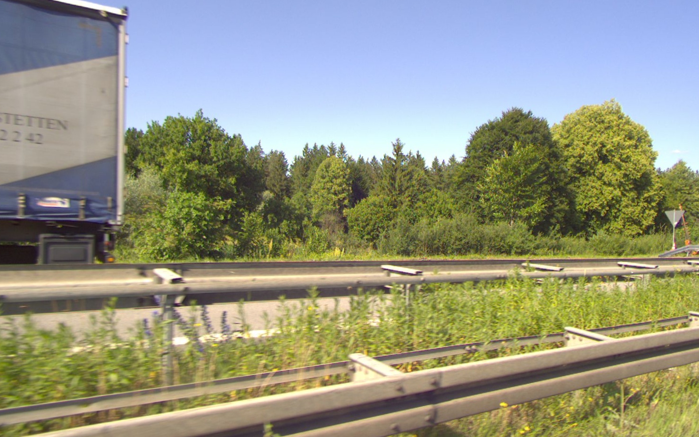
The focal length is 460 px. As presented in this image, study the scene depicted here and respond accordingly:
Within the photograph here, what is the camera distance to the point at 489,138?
210ft

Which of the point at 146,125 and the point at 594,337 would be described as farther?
the point at 146,125

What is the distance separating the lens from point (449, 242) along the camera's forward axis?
22.8 m

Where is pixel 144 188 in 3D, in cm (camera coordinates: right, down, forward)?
(-304, -43, 687)

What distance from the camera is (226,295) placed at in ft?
11.8

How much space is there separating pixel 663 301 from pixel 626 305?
0.83 meters

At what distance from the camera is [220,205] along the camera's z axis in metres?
7.52

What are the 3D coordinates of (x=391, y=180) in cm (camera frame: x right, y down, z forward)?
(614, -536, 6869)

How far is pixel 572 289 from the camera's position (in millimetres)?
4802

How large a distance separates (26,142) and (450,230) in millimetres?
19209

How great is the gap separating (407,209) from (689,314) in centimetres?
6166

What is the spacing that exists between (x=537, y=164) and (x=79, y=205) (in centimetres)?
2707

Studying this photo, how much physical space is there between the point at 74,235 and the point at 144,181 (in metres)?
1.25

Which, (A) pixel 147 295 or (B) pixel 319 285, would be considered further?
(B) pixel 319 285

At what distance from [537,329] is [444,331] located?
0.71 meters

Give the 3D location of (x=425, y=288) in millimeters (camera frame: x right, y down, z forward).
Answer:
(696, 616, 4250)

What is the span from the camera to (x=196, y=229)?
7.56 metres

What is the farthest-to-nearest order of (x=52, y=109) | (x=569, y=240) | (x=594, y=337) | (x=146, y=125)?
(x=569, y=240)
(x=146, y=125)
(x=52, y=109)
(x=594, y=337)

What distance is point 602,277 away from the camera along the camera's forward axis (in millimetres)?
5113

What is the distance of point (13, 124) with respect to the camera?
606 cm

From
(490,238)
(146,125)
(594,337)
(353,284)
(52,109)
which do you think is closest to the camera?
(594,337)

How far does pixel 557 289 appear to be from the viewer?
174 inches

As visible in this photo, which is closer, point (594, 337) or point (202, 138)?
point (594, 337)
